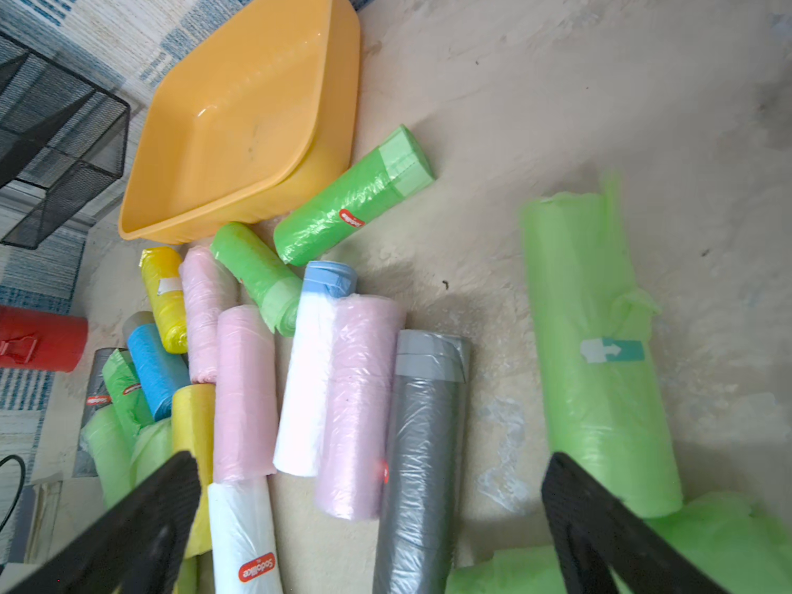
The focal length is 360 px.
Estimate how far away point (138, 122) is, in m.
0.588
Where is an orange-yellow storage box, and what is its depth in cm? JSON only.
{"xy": [222, 202], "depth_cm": 33.2}
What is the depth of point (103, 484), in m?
0.372
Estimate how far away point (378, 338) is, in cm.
24.0
